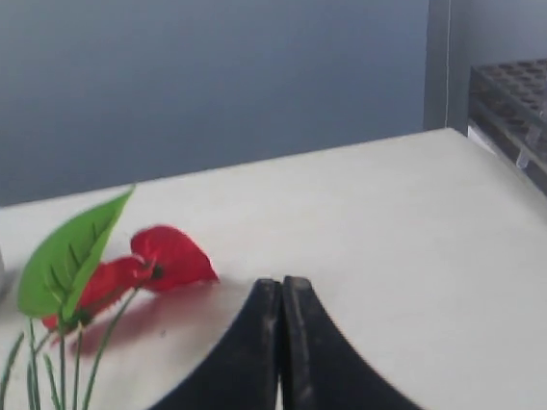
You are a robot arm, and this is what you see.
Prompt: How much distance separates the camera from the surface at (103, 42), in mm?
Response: I'd estimate 846 mm.

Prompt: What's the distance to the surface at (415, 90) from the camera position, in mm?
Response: 1016 mm from the camera.

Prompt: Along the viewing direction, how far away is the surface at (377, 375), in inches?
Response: About 3.0 in.

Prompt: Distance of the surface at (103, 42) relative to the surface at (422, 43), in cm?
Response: approx 62.8 cm

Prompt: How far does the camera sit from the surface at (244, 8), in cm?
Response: Approximately 86.7 cm.

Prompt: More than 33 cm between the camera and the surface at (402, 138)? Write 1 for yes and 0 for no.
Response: 1

